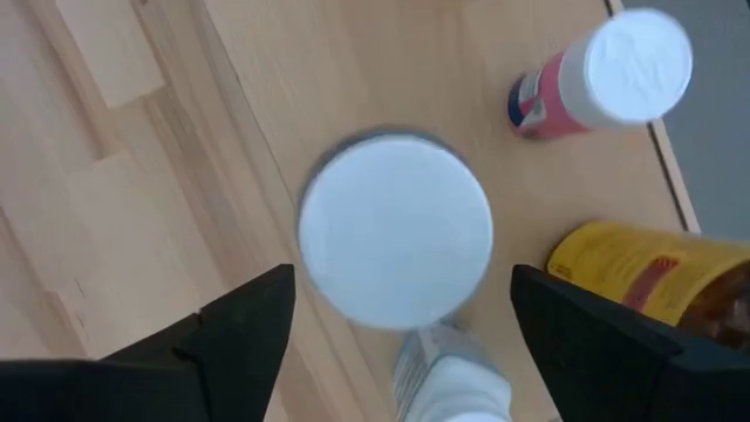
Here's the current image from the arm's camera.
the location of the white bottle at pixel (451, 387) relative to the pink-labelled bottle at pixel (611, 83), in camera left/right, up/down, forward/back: 2.0in left, 4.5in down and 0.7in forward
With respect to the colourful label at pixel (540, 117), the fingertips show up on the left side of the frame.
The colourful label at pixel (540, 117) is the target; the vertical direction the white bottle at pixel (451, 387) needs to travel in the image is up.
